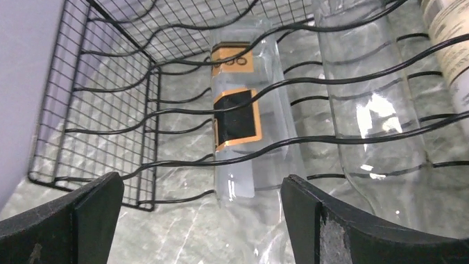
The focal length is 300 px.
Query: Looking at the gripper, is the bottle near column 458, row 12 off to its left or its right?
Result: right
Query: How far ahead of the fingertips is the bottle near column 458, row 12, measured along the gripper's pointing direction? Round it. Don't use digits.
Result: twelve centimetres
